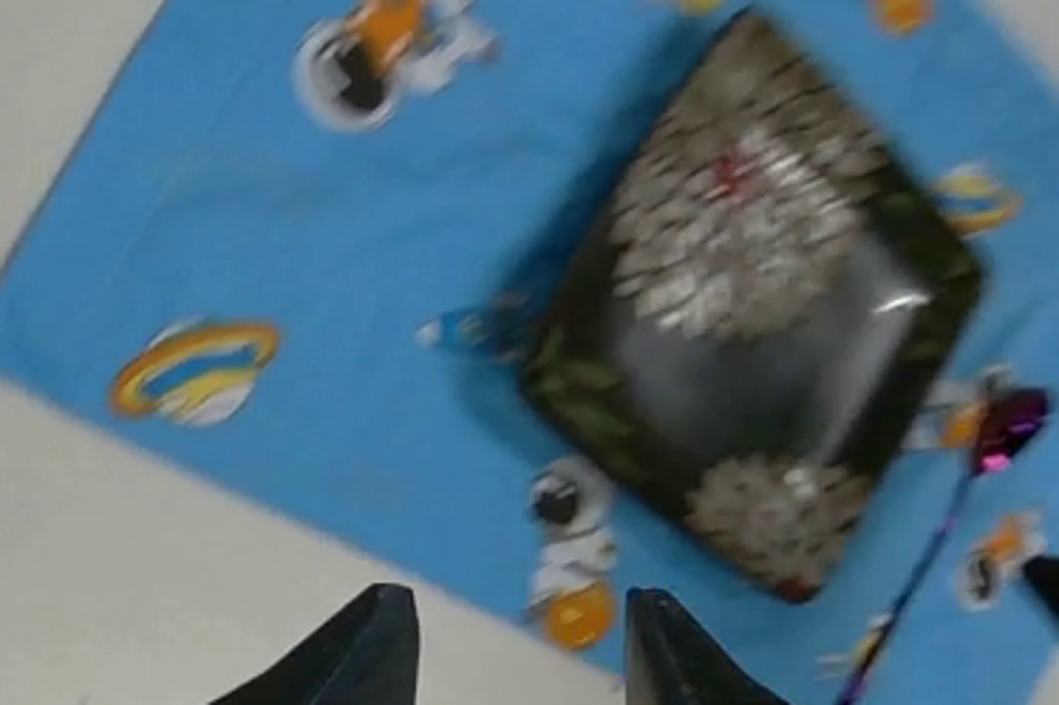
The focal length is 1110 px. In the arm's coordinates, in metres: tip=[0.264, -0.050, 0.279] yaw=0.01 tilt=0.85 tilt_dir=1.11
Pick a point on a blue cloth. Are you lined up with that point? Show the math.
Blue cloth: at (327, 159)
Spot straight below the gripper: (182, 428)
Offset right in the picture ≈ 0.054 m
Offset up in the picture ≈ 0.093 m
Picture right, in the arm's axes = (cos(yaw), sin(yaw)) = (cos(0.01), sin(0.01)) = (1.000, 0.010)
Picture up, in the arm's axes = (-sin(yaw), cos(yaw)) = (-0.010, 1.000)
Move = offset right × picture right + offset up × picture up = 0.054 × (1.000, 0.010) + 0.093 × (-0.010, 1.000) = (0.053, 0.094) m
Target = tip + move = (0.264, -0.050) + (0.053, 0.094) = (0.317, 0.044) m
Distance to move = √(0.053² + 0.094²) = 0.108 m
Lined up (within 0.02 m)? 0.108 ≥ 0.02, so no
